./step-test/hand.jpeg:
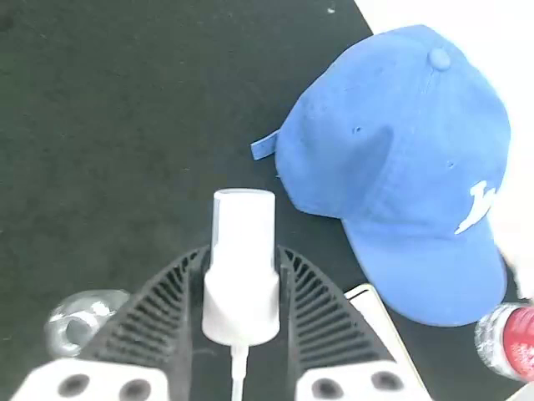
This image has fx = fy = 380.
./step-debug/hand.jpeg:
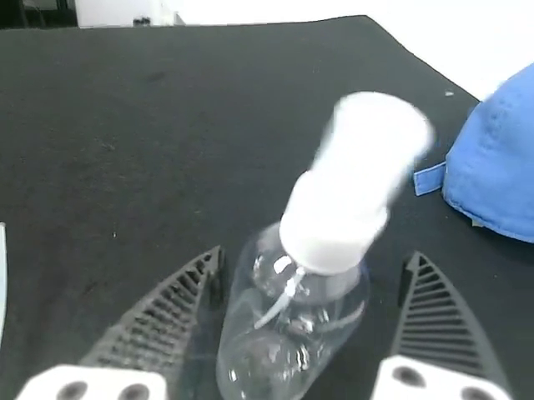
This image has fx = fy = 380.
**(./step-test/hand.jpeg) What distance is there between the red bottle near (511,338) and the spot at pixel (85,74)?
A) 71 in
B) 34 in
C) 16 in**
C

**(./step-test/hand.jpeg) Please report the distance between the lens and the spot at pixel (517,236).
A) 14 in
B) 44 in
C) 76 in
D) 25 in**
A

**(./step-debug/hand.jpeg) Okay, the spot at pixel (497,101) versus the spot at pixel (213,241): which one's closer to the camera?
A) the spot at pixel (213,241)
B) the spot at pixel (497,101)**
A

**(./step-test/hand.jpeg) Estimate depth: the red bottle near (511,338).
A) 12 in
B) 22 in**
A

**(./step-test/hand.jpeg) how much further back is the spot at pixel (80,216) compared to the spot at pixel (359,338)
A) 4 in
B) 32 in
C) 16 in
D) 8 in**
D

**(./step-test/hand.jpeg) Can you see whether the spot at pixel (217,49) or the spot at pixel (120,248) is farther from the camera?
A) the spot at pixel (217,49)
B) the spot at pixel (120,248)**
A

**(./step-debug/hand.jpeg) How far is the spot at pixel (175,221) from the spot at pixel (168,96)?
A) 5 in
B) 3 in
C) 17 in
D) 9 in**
A

